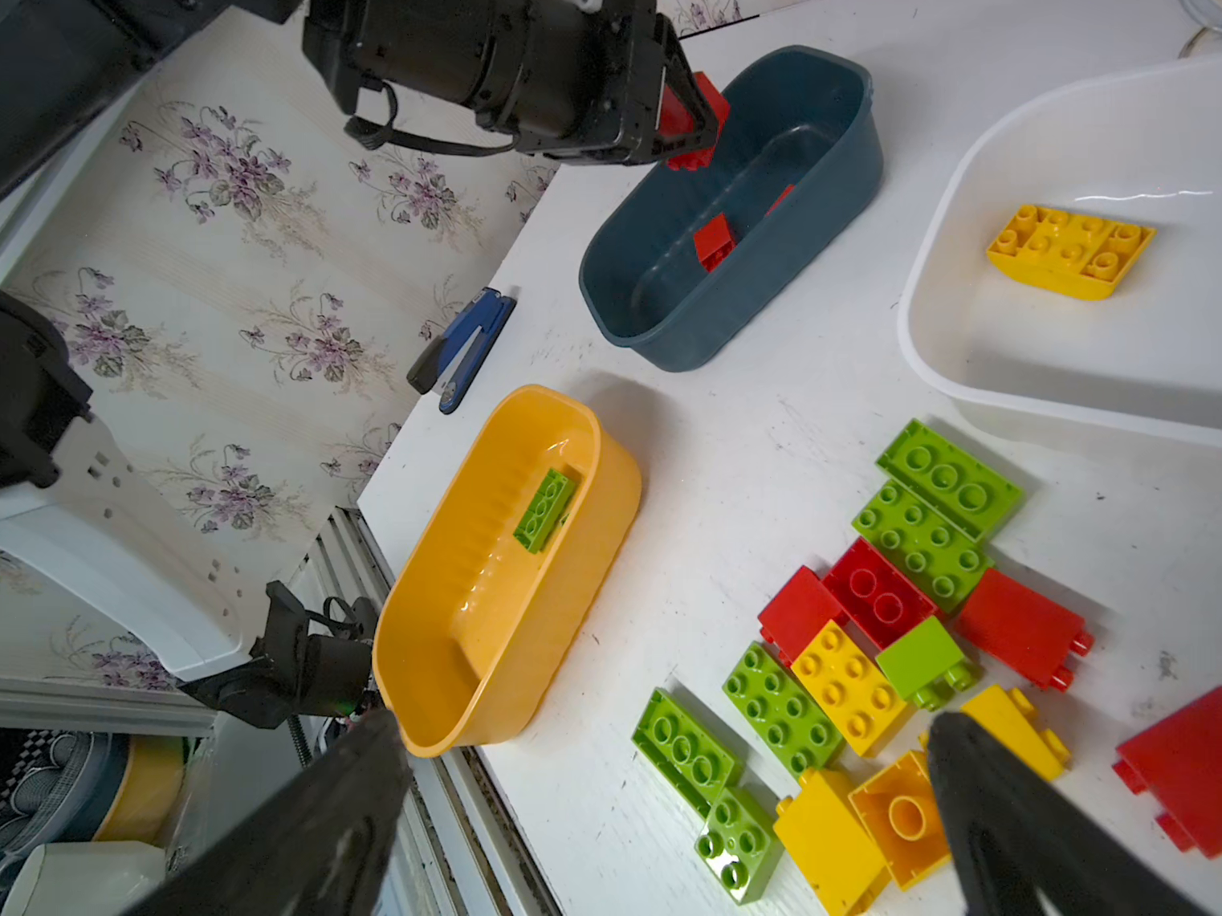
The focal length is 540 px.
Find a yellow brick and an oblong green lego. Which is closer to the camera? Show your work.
Yellow brick: at (820, 830), depth: about 22.6 cm
Oblong green lego: at (766, 693), depth: about 28.4 cm
Comparison: 22.6 < 28.4
Closer: yellow brick
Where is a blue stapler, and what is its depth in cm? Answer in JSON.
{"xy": [466, 342], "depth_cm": 65.9}
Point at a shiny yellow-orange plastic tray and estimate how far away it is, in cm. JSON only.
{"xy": [487, 606], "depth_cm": 46.9}
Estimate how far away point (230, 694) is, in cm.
40.2
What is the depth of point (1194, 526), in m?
0.218
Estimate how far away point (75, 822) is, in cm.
59.7
